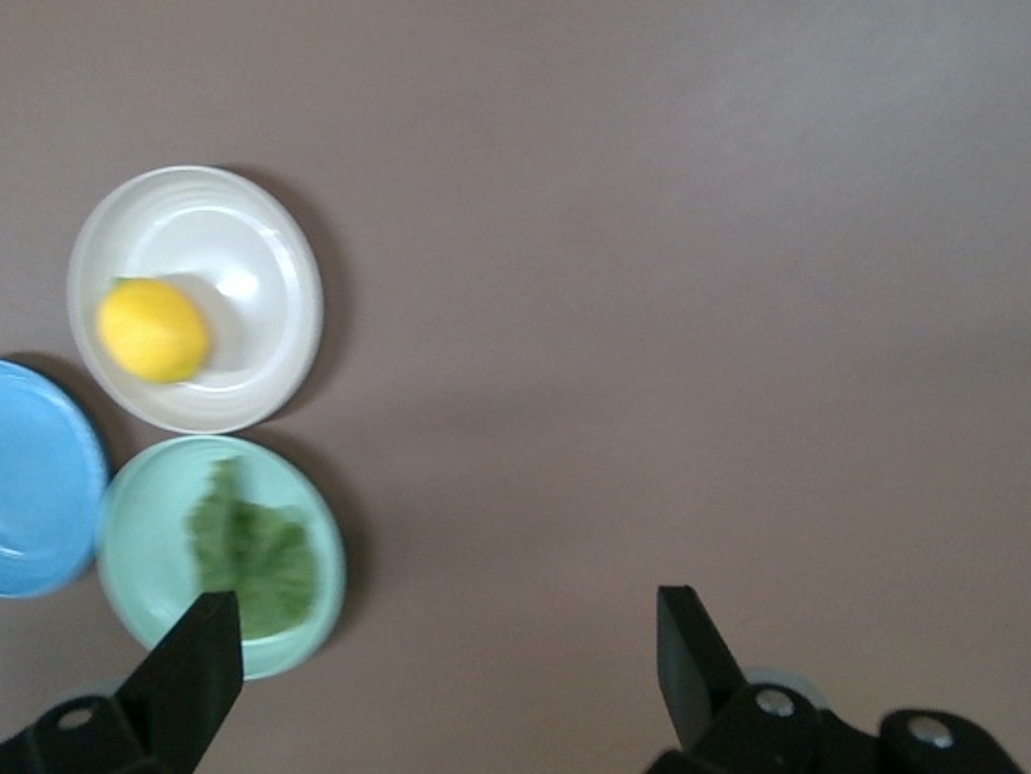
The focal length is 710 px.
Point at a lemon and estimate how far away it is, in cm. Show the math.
Position in the image: (150, 326)
Edge pixels: (111, 289), (194, 372)
Span in the image = sqrt((194 - 111)**2 + (372 - 289)**2) = 117 px
True span ~ 7.9 cm
Depth = focal length * true span / span in the image = 710 * 7.9 / 117 = 47.9 cm
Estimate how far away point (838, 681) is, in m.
0.501
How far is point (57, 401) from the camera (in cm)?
54.9
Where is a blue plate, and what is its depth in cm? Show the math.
Position in the image: (8, 467)
Edge pixels: (8, 363), (8, 595)
Span in the image = 595 - 363 = 232 px
True span ~ 19.2 cm
Depth = focal length * true span / span in the image = 710 * 19.2 / 232 = 58.8 cm
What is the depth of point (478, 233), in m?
0.501
